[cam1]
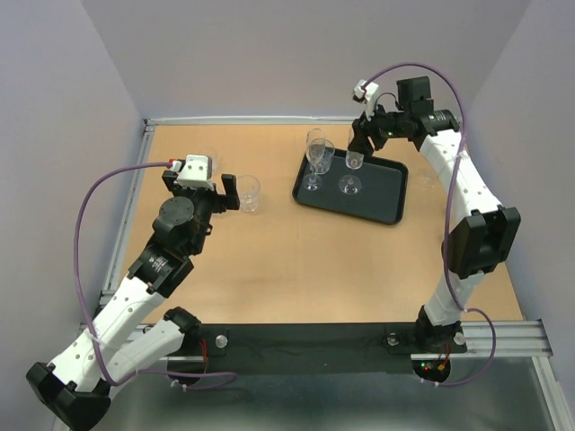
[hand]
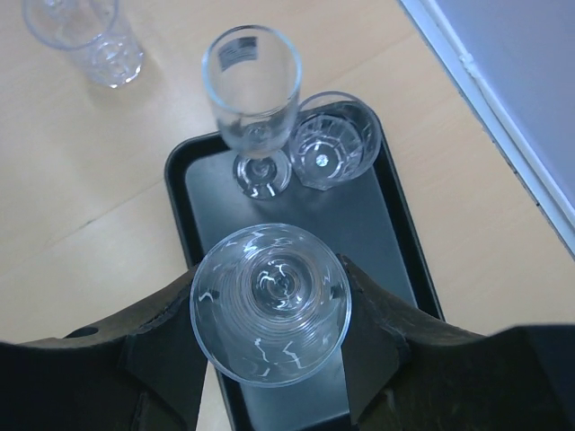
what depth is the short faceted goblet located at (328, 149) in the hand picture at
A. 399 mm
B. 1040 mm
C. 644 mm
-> A.
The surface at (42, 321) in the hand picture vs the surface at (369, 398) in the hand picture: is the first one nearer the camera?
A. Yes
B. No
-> B.
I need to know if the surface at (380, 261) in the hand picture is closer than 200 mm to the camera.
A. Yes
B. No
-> B.
